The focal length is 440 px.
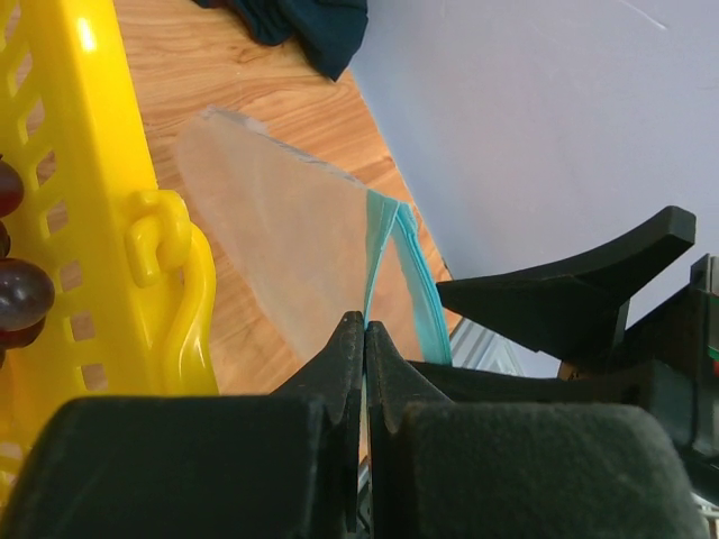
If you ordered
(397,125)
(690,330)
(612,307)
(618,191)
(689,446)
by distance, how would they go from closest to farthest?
(689,446) → (690,330) → (612,307) → (618,191) → (397,125)

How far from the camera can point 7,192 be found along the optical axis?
0.436 feet

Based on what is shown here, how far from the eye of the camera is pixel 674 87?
47.1 centimetres

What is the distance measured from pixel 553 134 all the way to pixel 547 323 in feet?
1.382

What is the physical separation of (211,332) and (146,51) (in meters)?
0.254

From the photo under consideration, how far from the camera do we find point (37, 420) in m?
0.152

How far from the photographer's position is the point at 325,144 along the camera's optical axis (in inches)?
20.59

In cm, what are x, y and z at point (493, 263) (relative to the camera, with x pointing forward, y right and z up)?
(69.4, 20.1, 1.6)

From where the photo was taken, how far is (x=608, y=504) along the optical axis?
3.0 centimetres

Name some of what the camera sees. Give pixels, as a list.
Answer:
- blue zipper (418,294)

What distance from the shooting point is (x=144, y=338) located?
0.352 ft

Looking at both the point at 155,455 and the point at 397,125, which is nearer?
the point at 155,455

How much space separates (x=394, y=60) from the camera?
0.622 metres

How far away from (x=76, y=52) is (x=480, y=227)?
62.0 centimetres

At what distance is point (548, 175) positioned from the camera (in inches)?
23.03

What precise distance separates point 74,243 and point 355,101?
1.696ft

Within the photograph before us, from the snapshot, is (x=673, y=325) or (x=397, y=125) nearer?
(x=673, y=325)

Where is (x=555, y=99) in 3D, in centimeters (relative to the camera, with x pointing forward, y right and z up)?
(53.8, 23.4, 21.5)
